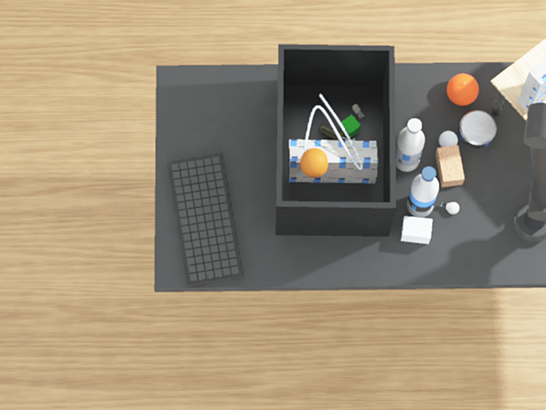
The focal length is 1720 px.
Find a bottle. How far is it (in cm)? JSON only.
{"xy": [423, 193], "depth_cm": 379.6}
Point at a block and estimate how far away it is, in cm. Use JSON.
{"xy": [416, 230], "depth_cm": 388.3}
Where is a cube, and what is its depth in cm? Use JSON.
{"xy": [351, 125], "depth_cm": 397.0}
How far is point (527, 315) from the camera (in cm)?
465.6
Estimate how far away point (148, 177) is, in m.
4.770
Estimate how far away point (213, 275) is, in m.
3.883
